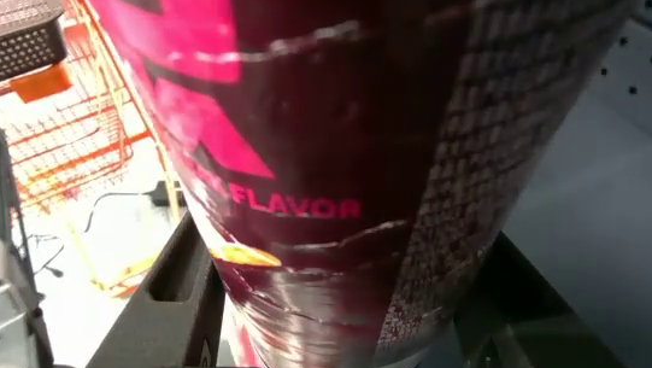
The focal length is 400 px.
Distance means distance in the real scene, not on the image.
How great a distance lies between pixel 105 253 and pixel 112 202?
0.202 metres

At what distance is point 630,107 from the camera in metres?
0.299

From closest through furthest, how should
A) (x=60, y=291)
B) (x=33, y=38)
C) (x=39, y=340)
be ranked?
(x=39, y=340) → (x=33, y=38) → (x=60, y=291)

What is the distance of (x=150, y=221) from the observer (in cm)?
130.2

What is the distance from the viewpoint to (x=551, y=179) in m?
0.283

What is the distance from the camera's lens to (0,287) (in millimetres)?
337

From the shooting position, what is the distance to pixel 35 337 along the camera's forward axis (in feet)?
1.098

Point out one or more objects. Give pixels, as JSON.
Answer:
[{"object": "orange wire cart", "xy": [80, 159]}]

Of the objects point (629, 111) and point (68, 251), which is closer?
point (629, 111)

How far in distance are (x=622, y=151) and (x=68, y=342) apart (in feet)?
4.371

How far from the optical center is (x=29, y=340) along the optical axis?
12.98 inches

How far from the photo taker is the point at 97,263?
4.008 ft

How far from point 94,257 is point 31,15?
909 mm

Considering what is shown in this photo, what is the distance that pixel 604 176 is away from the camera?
28.3cm

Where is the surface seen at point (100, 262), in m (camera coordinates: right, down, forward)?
(-0.728, 0.253, 1.224)

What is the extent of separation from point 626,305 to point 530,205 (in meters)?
0.076

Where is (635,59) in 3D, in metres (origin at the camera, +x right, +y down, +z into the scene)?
(0.216, -0.087, 0.286)

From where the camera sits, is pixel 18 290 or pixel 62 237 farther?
pixel 62 237
